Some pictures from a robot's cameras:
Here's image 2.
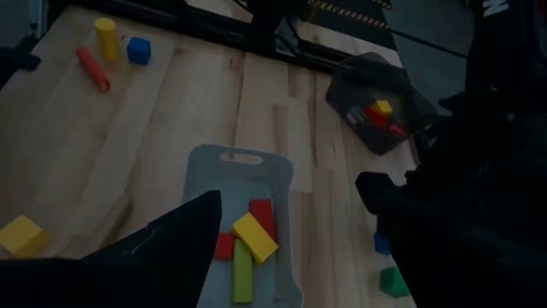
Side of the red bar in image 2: left.
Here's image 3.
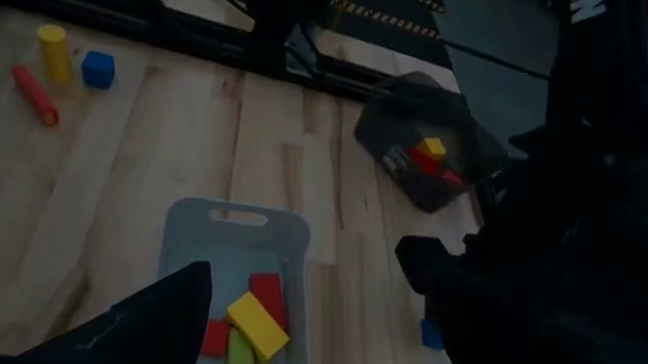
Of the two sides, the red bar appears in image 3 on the left.
